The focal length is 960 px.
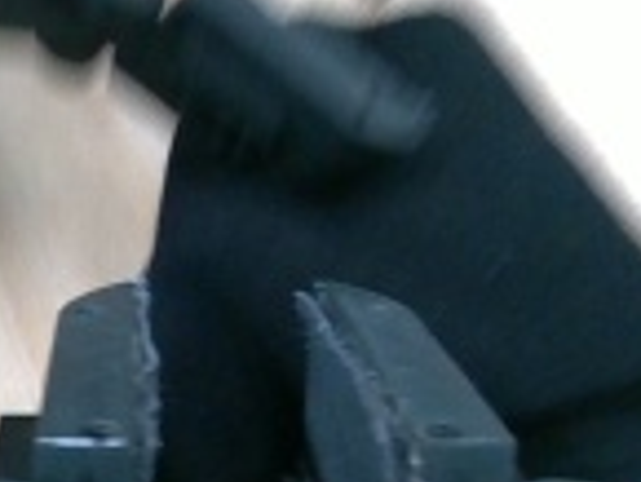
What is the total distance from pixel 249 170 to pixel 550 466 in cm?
5.2

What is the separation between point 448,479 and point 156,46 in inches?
2.90

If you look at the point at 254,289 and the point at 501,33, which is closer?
the point at 254,289

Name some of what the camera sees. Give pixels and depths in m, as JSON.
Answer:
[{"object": "black cloth", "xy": [515, 302], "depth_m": 0.100}]

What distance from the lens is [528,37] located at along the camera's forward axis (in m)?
0.221

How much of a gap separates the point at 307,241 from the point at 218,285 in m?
0.011

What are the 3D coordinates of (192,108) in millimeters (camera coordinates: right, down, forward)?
(-17, -17, 125)

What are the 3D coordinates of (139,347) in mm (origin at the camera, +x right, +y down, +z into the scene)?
(-17, 10, 89)

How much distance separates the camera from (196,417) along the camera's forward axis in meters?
0.096

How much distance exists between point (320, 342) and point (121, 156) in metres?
0.123

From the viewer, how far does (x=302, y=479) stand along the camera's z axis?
0.308ft

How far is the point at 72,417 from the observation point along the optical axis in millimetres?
75

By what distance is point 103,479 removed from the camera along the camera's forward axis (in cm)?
7.1

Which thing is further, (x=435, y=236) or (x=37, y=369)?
(x=37, y=369)

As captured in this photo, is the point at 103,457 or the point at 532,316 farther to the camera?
the point at 532,316

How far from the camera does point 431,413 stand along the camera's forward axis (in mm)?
76

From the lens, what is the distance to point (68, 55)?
0.387ft

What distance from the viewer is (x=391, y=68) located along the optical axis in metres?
0.124
